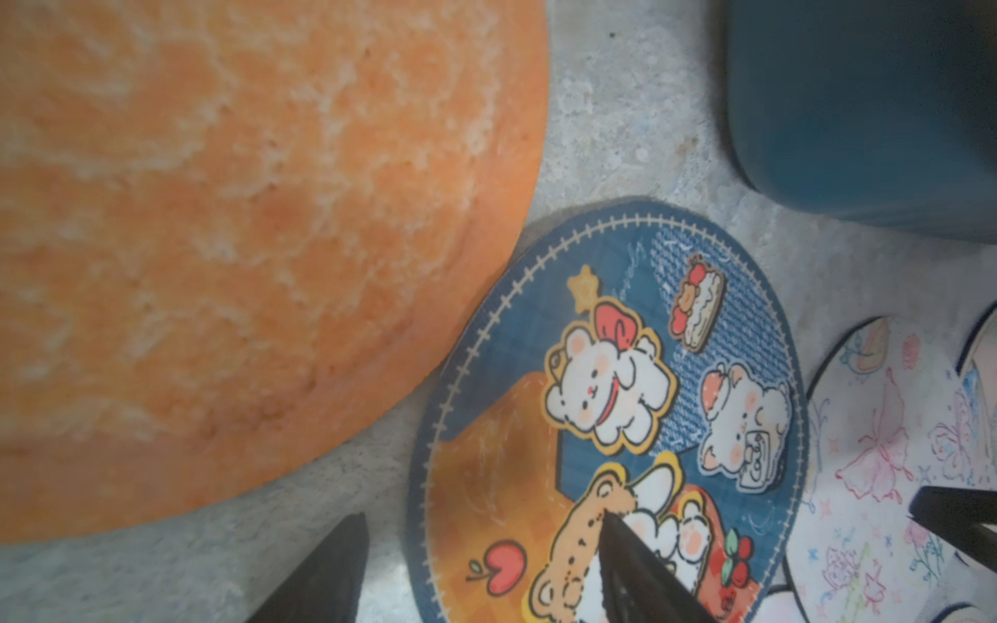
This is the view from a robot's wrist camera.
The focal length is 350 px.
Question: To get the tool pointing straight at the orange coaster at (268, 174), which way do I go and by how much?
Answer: 48 millimeters to the left / 80 millimeters up

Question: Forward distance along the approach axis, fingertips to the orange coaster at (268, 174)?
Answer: 19 millimeters

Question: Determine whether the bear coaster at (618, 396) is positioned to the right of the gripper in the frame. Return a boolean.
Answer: True

